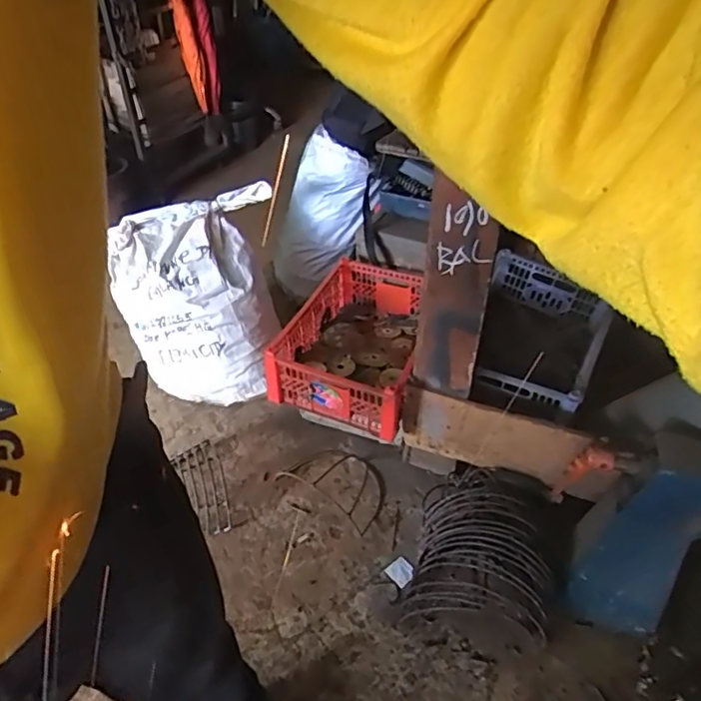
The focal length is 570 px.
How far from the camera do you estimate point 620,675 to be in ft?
3.433

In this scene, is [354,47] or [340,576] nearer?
[354,47]

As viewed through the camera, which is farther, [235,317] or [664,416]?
[235,317]

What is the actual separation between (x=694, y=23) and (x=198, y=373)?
1443mm

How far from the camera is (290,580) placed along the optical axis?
1172 millimetres

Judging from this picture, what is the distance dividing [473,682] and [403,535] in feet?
0.999

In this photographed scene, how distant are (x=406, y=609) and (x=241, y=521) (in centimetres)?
40.1

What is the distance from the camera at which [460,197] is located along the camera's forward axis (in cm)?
95.4

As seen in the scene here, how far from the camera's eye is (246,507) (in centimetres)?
129.0

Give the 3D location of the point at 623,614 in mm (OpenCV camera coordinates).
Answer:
(511, 494, 1071)

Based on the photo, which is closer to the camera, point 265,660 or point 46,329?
point 46,329

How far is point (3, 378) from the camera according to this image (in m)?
0.207

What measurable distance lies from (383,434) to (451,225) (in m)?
0.514

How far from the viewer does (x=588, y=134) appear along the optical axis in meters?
0.135

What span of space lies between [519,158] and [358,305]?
143.2 centimetres

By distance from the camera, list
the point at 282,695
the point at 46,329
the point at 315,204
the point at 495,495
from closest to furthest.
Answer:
the point at 46,329 → the point at 282,695 → the point at 495,495 → the point at 315,204

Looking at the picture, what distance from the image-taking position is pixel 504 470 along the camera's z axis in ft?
4.084

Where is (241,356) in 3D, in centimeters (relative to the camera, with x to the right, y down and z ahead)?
(-27.6, 1.6, 144.7)

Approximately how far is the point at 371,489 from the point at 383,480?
4.5 centimetres

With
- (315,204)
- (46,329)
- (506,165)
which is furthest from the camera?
(315,204)

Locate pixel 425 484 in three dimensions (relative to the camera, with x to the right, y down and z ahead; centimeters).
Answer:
(18.2, 32.5, 138.4)

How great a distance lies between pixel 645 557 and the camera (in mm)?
990

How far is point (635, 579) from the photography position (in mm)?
1014
